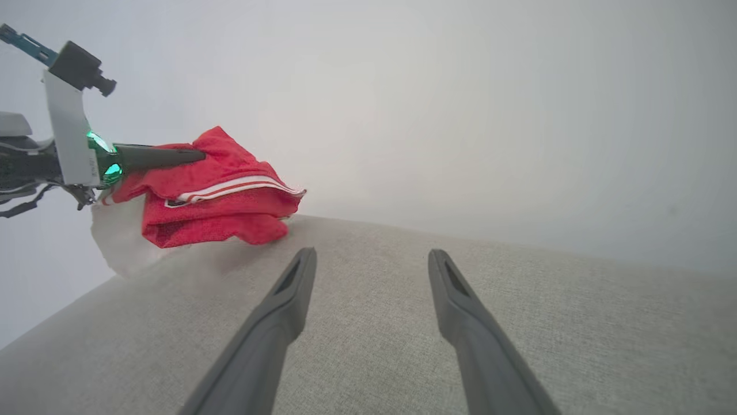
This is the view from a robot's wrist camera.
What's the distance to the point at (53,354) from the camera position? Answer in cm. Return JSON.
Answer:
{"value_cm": 30}
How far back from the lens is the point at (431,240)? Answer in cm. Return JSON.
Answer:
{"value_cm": 34}
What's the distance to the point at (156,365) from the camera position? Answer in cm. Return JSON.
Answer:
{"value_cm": 25}
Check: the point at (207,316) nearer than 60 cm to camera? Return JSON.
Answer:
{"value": true}
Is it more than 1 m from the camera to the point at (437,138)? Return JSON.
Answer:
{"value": false}
